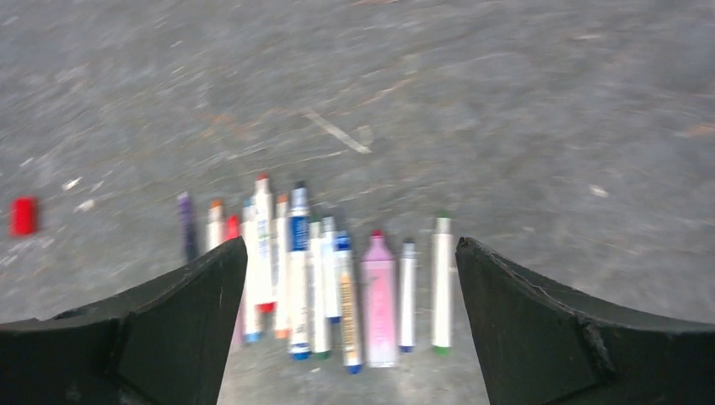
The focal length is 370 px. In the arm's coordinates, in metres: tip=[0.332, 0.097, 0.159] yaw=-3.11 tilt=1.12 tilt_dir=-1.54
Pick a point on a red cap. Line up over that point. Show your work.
Red cap: pixel (23, 210)
Where the gripper would land: (354, 266)
Error right in the image ≈ -0.273 m
Error up in the image ≈ 0.046 m
Image right, in the arm's axes = (cos(yaw), sin(yaw)) = (cos(-3.11), sin(-3.11)) = (-1.000, -0.032)
Image up, in the arm's axes = (-sin(yaw), cos(yaw)) = (0.032, -1.000)
Move = error right × image right + error up × image up = -0.273 × (-1.000, -0.032) + 0.046 × (0.032, -1.000) = (0.274, -0.037) m
New position = tip + move = (0.332, 0.097) + (0.274, -0.037) = (0.606, 0.060) m
Distance to move = √(0.274² + (-0.037)²) = 0.276 m
Lined up already (within 0.02 m)? 0.276 ≥ 0.02, so no
